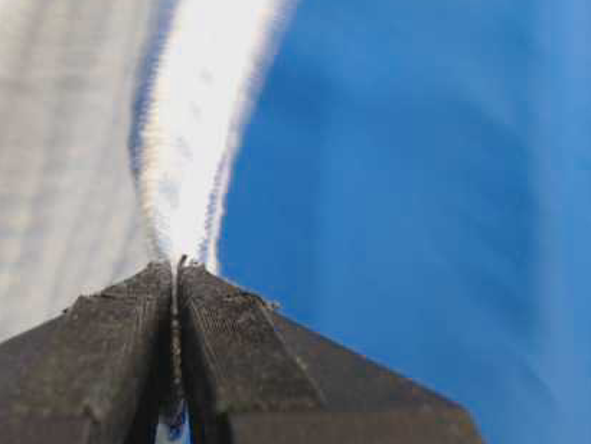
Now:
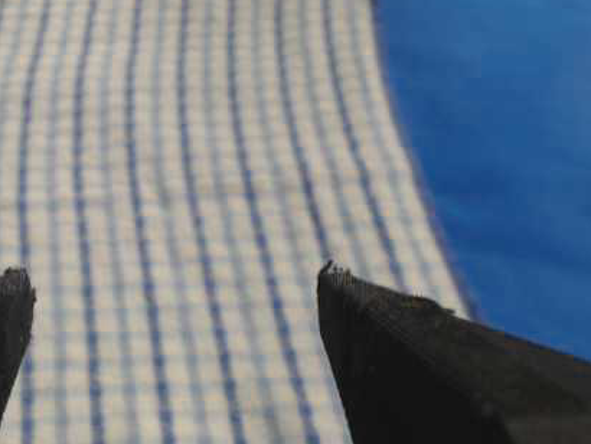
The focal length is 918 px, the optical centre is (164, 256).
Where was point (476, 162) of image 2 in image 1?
out of view
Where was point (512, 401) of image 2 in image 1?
on the gripper
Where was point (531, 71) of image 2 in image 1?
out of view
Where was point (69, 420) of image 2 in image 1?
hidden
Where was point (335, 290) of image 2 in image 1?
on the gripper
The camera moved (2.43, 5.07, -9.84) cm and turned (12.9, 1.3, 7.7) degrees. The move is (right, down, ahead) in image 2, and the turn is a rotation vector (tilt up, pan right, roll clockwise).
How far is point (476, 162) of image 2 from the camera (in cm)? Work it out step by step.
Same point in image 1: out of view, so can't triangulate
Estimated depth ≈ 42.2 cm
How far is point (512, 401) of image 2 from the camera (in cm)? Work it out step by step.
Same point in image 1: it moves with the camera, so can't triangulate
Estimated depth ≈ 9.7 cm
